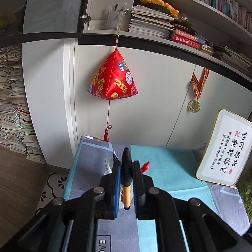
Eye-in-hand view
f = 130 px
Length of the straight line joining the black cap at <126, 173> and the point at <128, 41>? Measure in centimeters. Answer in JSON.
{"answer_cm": 52.5}
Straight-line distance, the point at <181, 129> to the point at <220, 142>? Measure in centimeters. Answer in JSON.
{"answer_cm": 35.0}
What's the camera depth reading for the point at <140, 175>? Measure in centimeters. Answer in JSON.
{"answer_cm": 9.7}
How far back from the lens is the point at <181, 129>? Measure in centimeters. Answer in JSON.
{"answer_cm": 69.4}
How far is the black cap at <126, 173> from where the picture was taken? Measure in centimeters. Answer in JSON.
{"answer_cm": 11.4}
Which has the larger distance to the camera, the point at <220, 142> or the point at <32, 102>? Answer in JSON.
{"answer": "point at <32, 102>"}
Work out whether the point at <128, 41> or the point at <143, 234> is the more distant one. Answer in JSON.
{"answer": "point at <128, 41>"}
